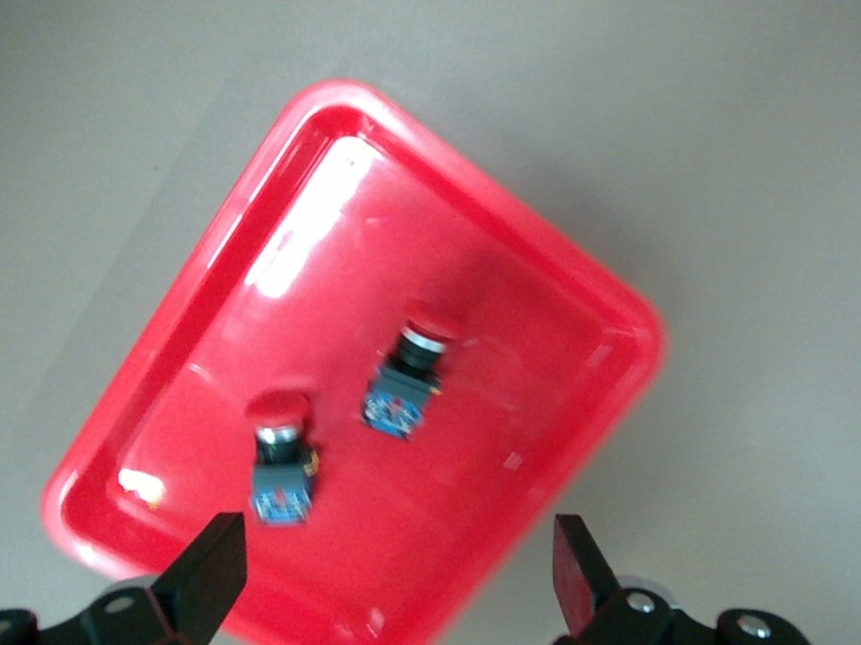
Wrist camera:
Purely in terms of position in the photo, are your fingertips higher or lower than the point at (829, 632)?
Higher.

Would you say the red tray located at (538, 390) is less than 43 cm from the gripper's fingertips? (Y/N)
Y.

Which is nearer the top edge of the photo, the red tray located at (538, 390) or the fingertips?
The red tray located at (538, 390).

